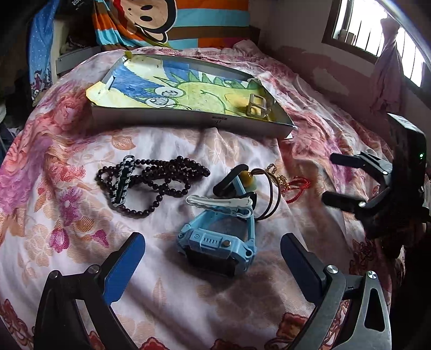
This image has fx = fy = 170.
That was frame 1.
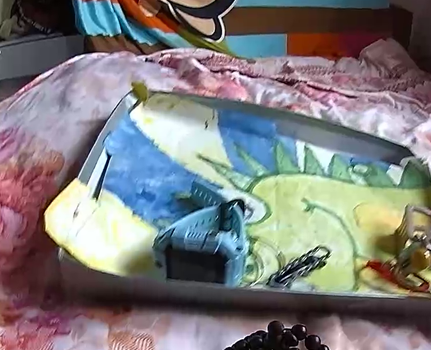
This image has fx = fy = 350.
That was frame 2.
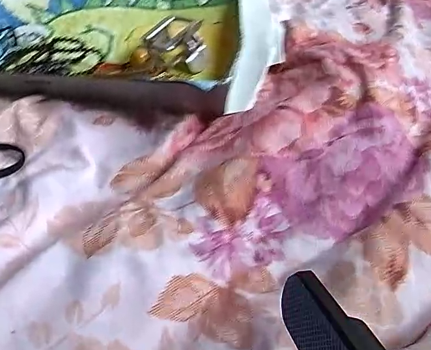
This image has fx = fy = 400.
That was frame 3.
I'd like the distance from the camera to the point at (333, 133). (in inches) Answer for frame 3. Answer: Somewhere near 11.2 inches.
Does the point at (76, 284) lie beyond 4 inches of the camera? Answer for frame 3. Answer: Yes
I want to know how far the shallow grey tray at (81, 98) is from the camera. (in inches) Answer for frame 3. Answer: Roughly 12.9 inches from the viewpoint.
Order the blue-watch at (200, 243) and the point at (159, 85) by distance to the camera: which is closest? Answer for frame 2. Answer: That's the blue-watch at (200, 243).
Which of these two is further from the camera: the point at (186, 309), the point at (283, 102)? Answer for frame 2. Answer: The point at (283, 102) is farther.
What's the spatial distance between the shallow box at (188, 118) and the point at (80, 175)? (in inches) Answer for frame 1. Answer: Roughly 6.0 inches.
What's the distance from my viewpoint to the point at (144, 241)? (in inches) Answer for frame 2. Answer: Looks like 9.5 inches.
